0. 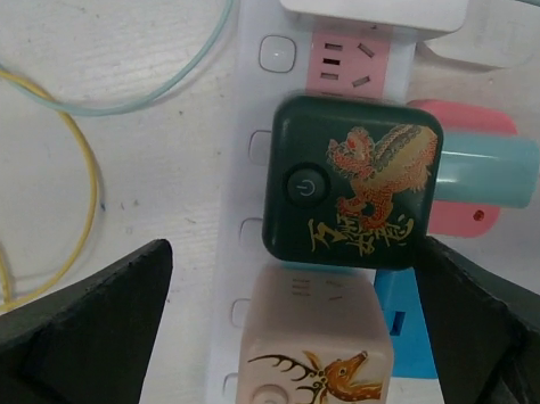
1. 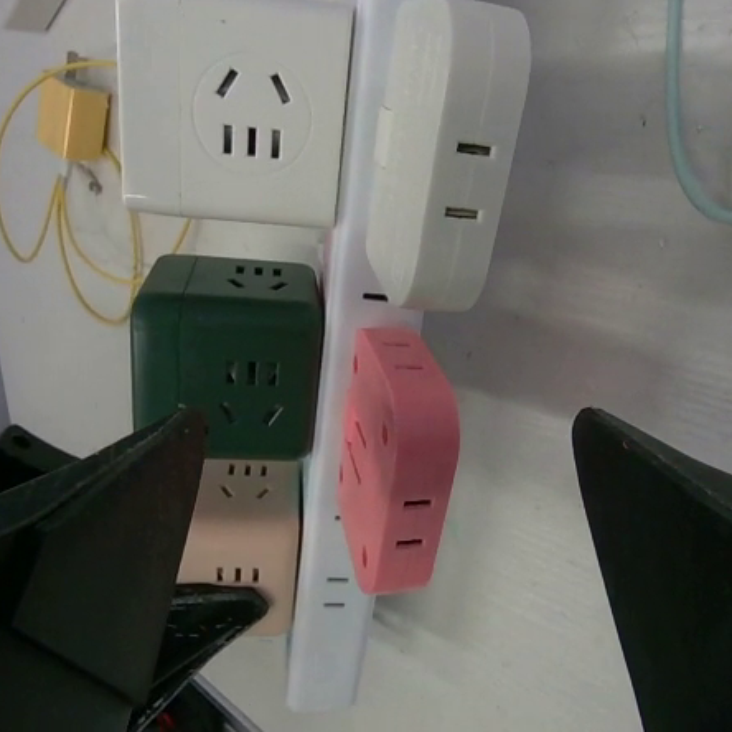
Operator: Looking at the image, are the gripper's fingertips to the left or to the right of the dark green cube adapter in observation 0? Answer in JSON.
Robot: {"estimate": "left"}
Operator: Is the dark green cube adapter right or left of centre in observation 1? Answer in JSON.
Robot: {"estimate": "left"}
